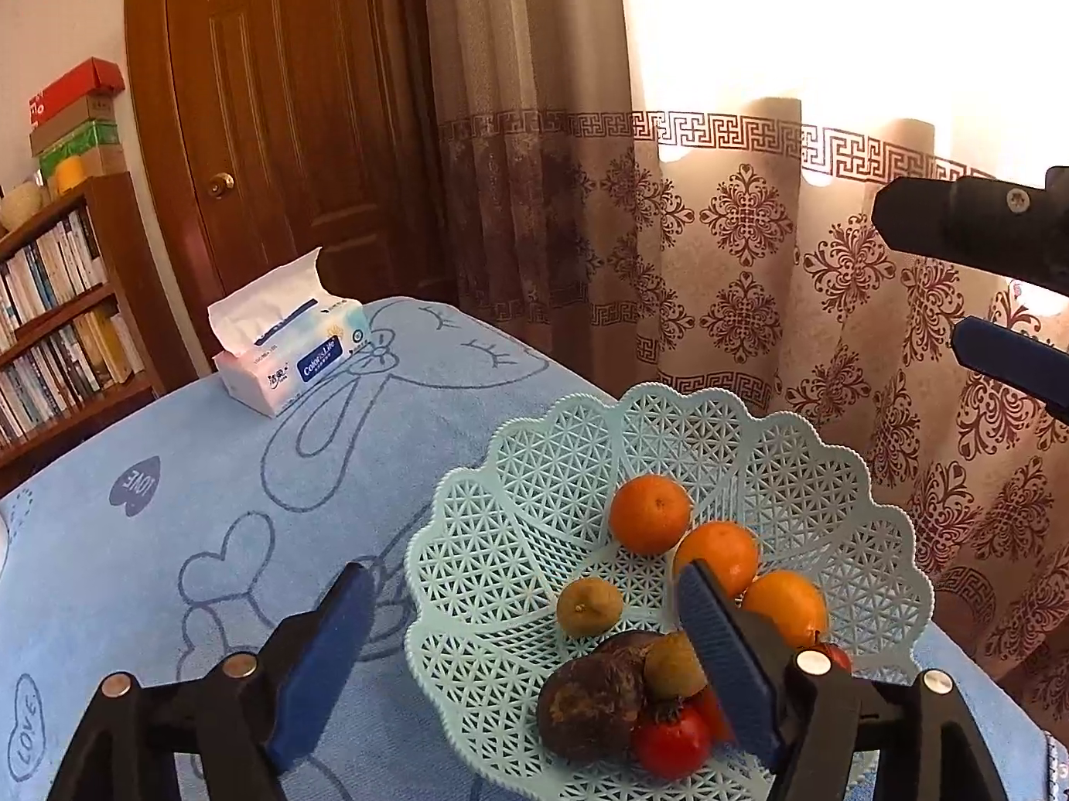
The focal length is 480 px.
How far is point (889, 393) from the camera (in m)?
0.418
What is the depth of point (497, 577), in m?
0.209
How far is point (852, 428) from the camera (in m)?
0.524
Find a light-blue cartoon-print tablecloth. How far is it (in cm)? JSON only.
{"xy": [168, 550], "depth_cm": 24.9}
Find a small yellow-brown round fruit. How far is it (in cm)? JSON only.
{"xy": [589, 605], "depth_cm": 18.7}
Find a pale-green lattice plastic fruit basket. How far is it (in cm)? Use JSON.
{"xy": [531, 495], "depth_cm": 23.6}
